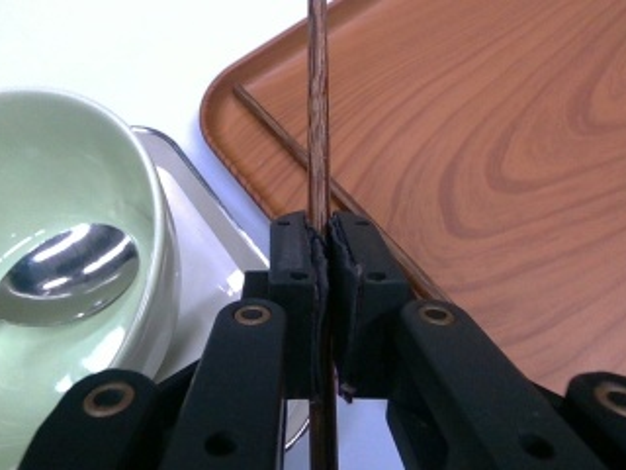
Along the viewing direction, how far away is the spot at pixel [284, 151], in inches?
Looks like 7.4 inches.
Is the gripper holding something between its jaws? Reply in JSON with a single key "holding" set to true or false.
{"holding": true}
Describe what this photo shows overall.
A black gripper is holding a thin brown stick upright in the middle of the view. On the right is a brown tray with a similar stick lying on it, and on the left is a pale green bowl with a shiny metal spoon inside. Part of a white tray or dish with a silver-coloured edge shows beside the bowl.
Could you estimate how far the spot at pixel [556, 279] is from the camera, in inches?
It's 6.2 inches away.
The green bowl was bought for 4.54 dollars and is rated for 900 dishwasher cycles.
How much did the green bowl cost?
The green bowl cost 4.54 dollars.
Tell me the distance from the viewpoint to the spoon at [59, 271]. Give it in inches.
Around 5.7 inches.
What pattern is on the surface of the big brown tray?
Curving wood grain
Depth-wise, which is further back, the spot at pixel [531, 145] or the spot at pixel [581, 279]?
The spot at pixel [531, 145], I'd say.
